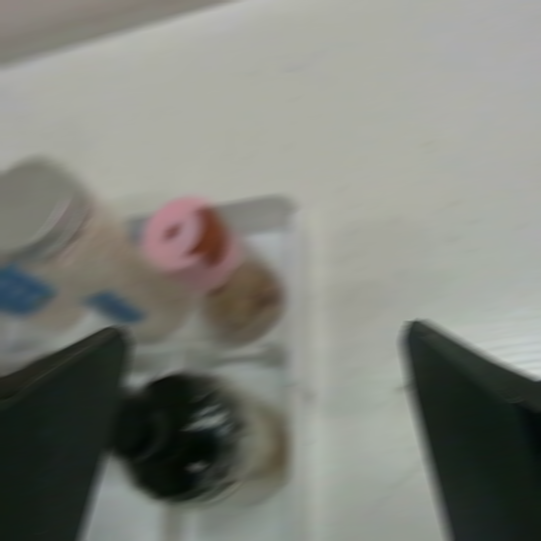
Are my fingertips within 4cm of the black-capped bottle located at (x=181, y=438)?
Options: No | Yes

No

